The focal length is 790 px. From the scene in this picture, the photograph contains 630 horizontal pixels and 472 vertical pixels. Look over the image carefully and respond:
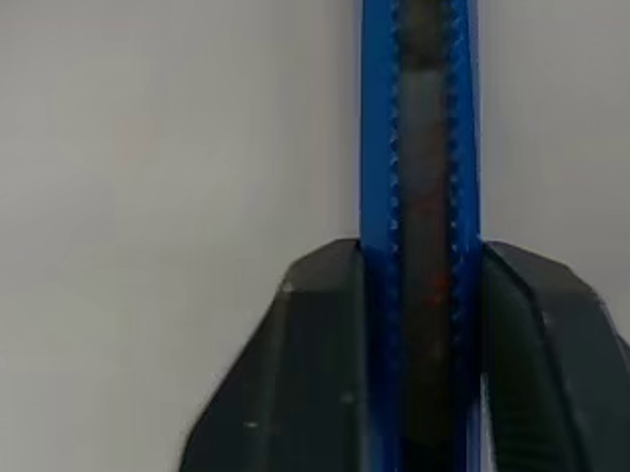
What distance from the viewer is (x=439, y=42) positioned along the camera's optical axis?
97 millimetres

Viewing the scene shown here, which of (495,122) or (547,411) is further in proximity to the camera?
(495,122)

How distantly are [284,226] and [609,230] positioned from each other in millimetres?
42

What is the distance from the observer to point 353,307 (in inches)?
3.05

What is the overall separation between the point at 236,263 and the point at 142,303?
0.041 ft

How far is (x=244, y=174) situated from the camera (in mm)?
99

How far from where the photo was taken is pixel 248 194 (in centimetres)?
9.9

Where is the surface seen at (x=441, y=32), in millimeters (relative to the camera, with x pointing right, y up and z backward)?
(16, 25, -97)

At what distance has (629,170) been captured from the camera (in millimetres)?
101

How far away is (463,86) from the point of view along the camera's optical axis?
9.6 cm

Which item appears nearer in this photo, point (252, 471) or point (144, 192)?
point (252, 471)

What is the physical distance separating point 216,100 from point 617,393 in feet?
0.199

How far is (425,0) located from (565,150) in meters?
0.027

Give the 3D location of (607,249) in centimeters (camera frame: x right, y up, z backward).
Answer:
(3.8, -0.2, -10.0)

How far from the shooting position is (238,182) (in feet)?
0.326

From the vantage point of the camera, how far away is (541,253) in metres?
0.100

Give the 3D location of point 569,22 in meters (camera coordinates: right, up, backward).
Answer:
(0.034, 0.029, -0.104)

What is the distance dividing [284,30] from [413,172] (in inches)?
0.99

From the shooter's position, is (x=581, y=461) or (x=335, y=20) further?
(x=335, y=20)

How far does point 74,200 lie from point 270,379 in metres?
0.045

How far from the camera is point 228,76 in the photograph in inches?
3.99
